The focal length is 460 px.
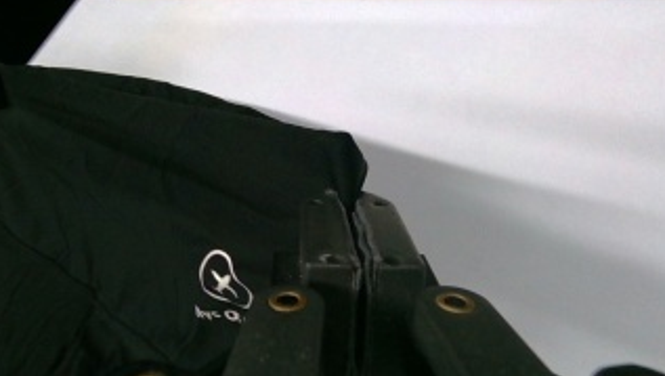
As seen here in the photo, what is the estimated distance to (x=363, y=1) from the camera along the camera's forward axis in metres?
0.284

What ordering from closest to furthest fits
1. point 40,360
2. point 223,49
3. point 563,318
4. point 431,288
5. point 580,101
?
point 431,288 → point 563,318 → point 580,101 → point 40,360 → point 223,49

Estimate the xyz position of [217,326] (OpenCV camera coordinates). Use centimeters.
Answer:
(-5.1, 6.1, 19.7)

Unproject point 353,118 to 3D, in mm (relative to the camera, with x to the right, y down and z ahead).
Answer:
(10, -36, 240)

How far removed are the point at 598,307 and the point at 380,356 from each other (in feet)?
0.351

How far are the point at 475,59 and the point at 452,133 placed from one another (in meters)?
0.043

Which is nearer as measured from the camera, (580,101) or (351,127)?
(580,101)

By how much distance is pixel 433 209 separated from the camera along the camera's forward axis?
196 mm

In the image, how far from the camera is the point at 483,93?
0.214 metres

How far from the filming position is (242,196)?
0.205 meters

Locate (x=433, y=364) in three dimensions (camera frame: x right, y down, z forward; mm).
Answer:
(14, 24, 64)

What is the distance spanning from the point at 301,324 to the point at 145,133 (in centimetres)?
19.1

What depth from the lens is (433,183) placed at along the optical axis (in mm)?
202

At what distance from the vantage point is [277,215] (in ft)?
0.640

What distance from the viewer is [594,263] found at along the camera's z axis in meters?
0.161

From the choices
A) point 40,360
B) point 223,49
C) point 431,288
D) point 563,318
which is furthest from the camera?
point 223,49

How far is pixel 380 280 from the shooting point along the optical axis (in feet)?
0.258

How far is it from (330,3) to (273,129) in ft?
0.463

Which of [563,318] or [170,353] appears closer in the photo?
[563,318]

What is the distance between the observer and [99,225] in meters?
0.247

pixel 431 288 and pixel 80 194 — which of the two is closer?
pixel 431 288

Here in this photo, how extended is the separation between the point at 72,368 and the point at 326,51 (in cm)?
22.4

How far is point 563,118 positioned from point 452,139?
4.4cm
